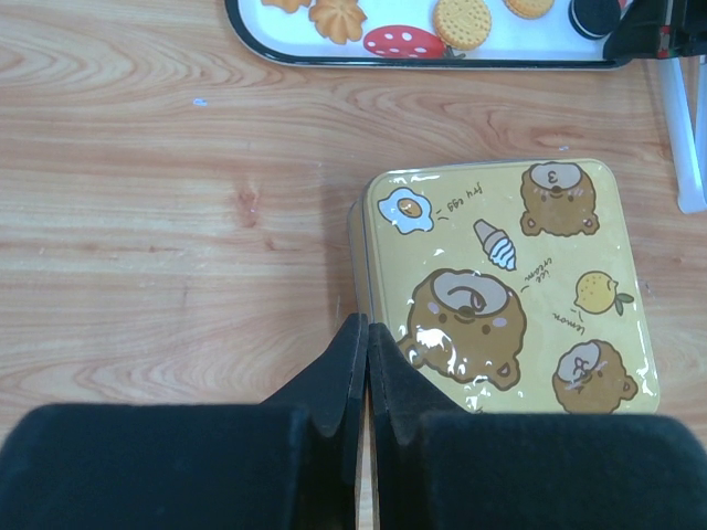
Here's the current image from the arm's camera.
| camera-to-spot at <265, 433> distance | 1.3 in |
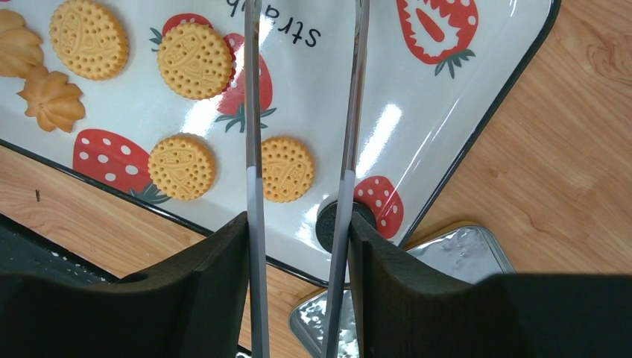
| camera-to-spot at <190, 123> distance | 9.1 in |
